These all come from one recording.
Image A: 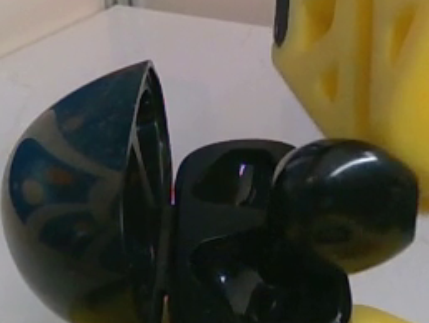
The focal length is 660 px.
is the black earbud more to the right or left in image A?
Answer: right
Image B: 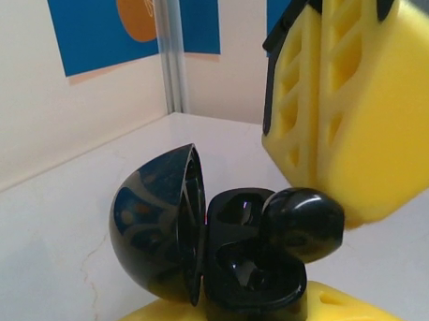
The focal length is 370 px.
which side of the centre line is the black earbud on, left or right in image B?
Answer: right
